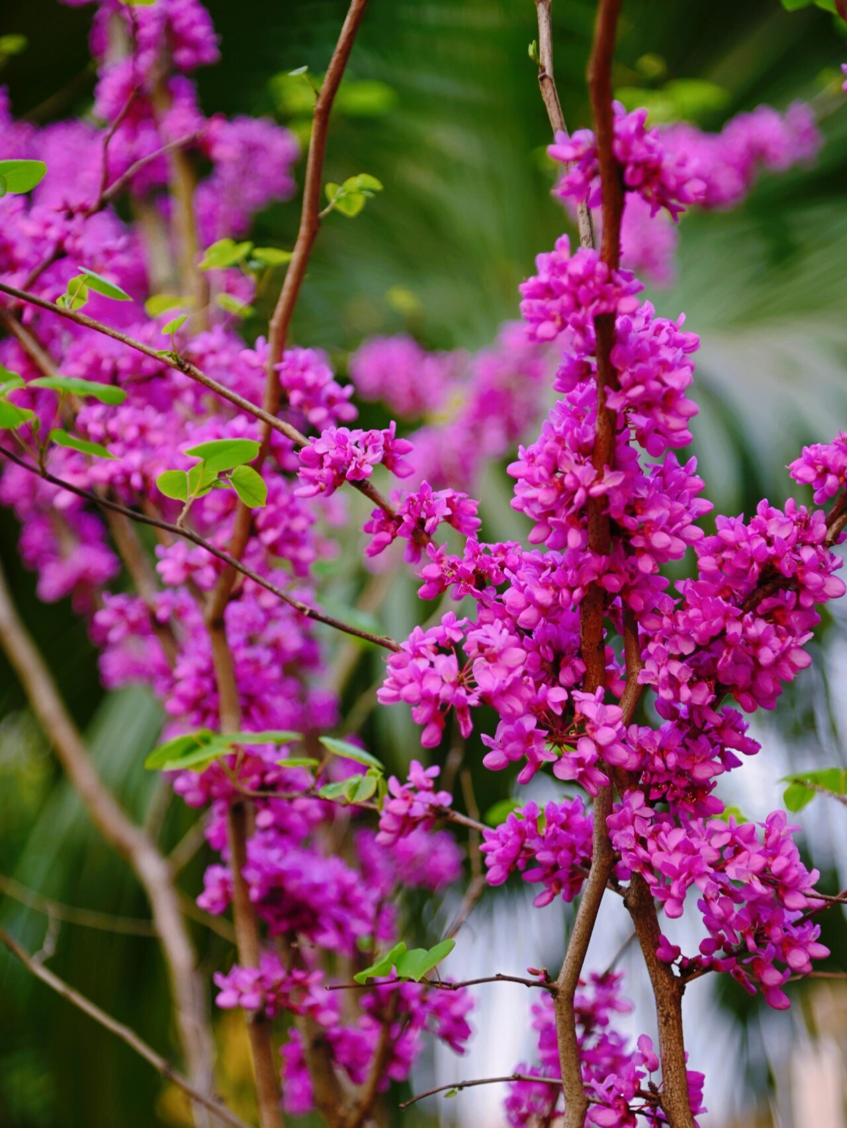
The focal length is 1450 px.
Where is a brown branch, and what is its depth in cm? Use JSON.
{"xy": [479, 1082], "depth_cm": 41.5}
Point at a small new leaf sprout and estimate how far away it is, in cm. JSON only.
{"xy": [81, 388], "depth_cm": 45.7}
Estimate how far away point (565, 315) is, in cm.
38.2
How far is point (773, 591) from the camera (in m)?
0.403
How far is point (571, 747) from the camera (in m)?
0.397
